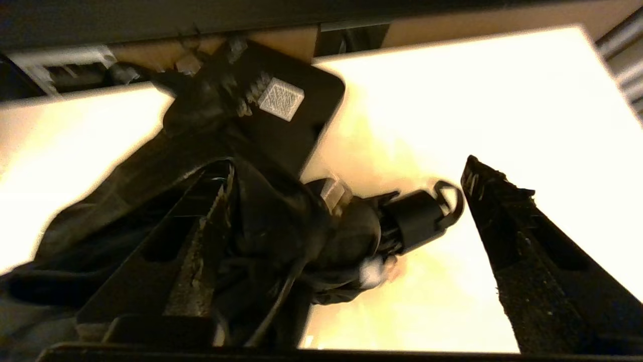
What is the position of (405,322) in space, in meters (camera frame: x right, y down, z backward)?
(0.056, 0.095, -0.217)

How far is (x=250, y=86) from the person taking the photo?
0.199 m

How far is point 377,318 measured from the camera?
0.215 m

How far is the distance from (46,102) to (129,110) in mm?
56

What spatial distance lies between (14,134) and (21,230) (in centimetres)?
6.5

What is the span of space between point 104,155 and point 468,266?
0.875 ft

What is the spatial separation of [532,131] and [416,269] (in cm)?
15.9

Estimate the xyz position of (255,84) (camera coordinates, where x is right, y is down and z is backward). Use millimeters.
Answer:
(-42, -60, -200)

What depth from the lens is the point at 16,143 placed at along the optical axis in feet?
0.687

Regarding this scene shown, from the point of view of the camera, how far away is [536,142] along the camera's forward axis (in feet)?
0.881

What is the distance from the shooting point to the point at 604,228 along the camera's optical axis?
0.256 m

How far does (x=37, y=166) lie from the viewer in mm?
207

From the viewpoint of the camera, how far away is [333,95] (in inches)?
8.22

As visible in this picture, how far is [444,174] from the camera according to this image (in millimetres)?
251
